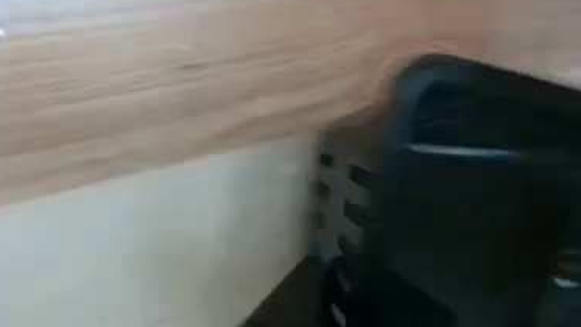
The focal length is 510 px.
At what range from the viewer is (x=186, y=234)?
11.9 cm

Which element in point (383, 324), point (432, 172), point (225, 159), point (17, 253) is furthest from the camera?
point (432, 172)

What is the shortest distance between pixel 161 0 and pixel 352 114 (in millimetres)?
58

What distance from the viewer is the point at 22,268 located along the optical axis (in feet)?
0.333

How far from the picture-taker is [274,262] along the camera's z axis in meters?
0.133

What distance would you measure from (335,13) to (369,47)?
0.046 feet

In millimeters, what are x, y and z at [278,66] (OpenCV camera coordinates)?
(-3, -24, 125)

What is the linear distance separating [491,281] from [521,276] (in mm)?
13

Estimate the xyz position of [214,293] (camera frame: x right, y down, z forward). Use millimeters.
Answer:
(-19, 33, 125)

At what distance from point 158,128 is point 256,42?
0.031m

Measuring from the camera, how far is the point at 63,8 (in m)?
0.099

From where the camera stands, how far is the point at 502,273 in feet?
0.539

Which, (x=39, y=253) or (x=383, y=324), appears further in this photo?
(x=39, y=253)

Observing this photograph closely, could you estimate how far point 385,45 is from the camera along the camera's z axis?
141mm

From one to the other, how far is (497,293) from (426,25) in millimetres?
89

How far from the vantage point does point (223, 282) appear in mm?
126

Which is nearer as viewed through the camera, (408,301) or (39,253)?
(408,301)

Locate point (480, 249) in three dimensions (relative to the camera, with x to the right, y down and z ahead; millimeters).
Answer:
(61, 28, 160)

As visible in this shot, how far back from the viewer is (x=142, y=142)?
0.111m

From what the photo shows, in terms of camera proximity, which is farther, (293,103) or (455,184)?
(455,184)

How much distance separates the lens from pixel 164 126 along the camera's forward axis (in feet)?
0.369

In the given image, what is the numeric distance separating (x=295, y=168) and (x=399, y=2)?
0.180 ft

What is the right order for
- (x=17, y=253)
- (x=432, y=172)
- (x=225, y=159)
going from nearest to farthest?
1. (x=17, y=253)
2. (x=225, y=159)
3. (x=432, y=172)
